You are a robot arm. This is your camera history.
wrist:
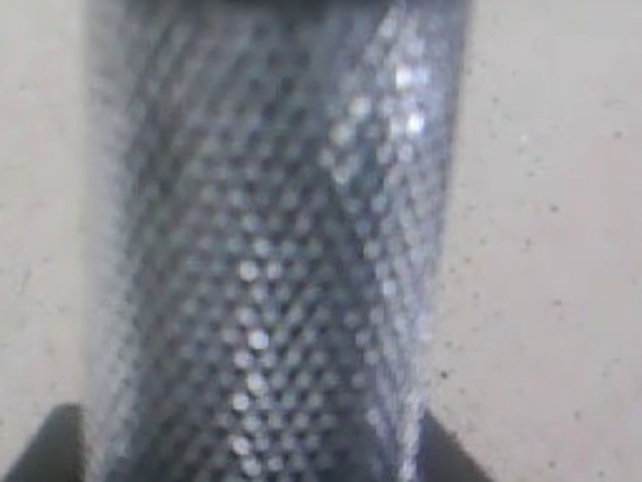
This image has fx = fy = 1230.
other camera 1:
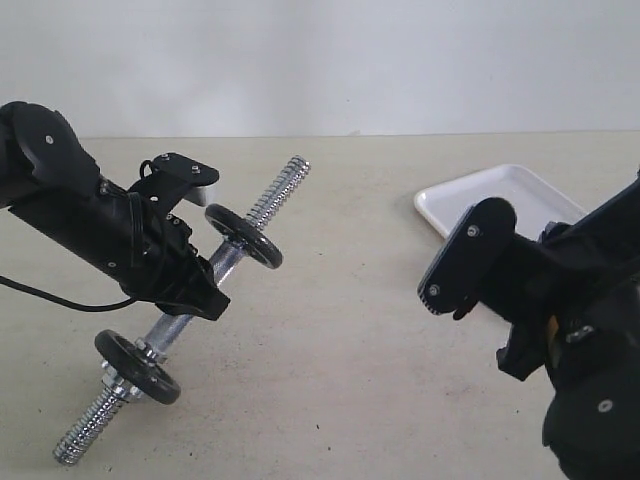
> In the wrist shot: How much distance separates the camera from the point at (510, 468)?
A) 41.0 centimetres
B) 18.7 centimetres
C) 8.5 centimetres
B
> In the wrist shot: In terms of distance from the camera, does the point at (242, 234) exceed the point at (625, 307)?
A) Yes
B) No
B
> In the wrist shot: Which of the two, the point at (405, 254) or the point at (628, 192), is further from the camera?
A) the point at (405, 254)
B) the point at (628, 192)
B
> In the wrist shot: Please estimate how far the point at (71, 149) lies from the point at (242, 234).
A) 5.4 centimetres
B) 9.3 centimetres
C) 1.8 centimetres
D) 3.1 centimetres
B
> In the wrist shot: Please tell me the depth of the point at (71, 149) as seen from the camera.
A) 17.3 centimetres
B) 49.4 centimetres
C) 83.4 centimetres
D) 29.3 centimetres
A
